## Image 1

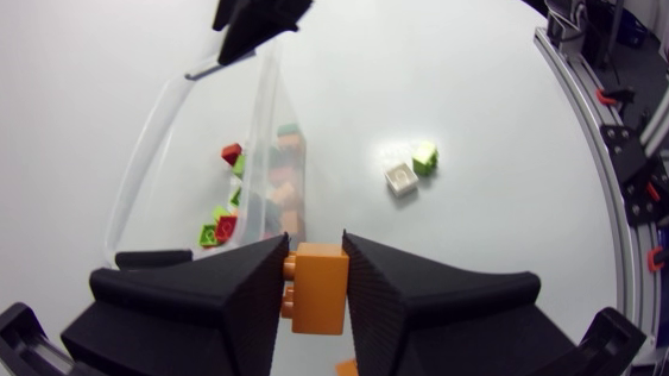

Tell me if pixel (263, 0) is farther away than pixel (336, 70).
no

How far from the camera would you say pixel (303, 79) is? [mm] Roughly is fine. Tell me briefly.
Close to 511 millimeters.

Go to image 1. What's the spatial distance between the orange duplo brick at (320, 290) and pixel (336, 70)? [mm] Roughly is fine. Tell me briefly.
Around 482 millimeters.

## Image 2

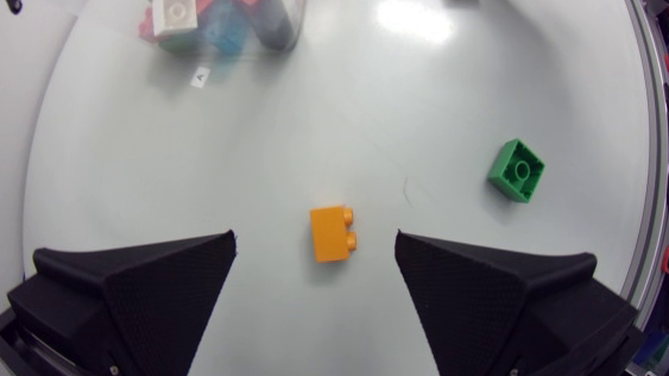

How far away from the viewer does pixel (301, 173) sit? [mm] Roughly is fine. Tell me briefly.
Approximately 188 millimeters.

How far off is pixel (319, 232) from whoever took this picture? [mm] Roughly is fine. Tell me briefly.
About 155 millimeters from the camera.

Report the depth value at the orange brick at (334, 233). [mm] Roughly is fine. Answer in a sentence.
That's 155 millimeters.

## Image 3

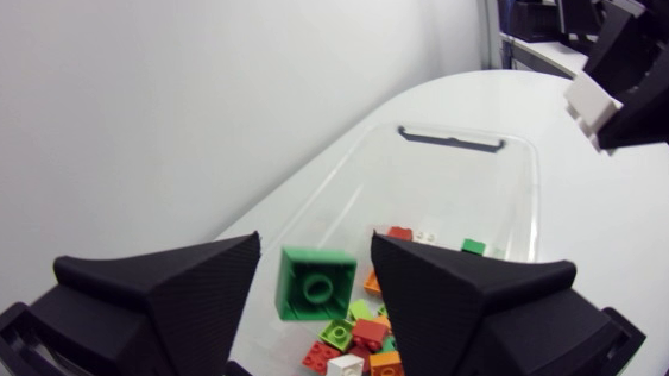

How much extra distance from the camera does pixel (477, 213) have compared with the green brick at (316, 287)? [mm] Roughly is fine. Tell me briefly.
183 millimeters behind.

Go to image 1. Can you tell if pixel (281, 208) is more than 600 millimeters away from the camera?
no

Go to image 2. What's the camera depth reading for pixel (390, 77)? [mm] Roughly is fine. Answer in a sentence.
Its depth is about 181 millimeters.

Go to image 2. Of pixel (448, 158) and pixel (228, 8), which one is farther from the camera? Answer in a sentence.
It would be pixel (448, 158).

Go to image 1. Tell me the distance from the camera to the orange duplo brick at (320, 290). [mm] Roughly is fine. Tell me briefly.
Approximately 95 millimeters.

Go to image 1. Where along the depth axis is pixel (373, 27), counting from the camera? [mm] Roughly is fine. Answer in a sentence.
Pixel (373, 27) sits about 544 millimeters away.

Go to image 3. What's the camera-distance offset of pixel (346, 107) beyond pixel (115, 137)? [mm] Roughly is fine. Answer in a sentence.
That's about 338 millimeters.

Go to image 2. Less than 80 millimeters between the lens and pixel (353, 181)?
no

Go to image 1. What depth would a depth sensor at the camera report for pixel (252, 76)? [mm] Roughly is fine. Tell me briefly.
Around 335 millimeters.

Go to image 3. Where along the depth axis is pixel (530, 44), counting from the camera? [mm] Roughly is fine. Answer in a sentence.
Pixel (530, 44) sits about 867 millimeters away.

